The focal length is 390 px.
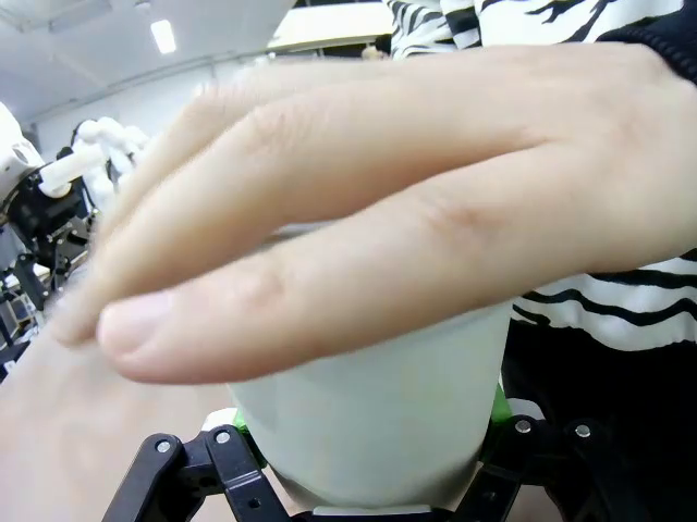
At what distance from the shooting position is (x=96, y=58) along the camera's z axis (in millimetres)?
3369

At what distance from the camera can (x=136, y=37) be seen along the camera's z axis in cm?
326.7

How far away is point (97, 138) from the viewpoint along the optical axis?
170.8 centimetres

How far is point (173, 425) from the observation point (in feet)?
1.050

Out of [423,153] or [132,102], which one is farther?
[132,102]

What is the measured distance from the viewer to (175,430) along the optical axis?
31.4cm

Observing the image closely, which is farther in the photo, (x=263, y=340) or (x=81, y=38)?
(x=81, y=38)

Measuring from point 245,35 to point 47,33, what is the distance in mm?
2899

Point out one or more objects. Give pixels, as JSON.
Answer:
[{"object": "cup", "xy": [370, 412]}]

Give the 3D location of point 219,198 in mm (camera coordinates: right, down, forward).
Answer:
(-22, -12, 66)

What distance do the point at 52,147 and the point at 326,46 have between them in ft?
15.606

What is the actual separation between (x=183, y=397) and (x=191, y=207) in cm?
35.4

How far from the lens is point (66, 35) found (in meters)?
2.411

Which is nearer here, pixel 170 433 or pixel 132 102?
pixel 170 433

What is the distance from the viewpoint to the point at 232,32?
4218 mm

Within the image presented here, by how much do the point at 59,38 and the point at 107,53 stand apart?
1.110 metres

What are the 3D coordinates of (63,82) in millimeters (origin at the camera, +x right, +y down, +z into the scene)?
(-3570, -2344, 3632)

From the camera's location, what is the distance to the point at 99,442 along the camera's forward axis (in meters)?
0.304
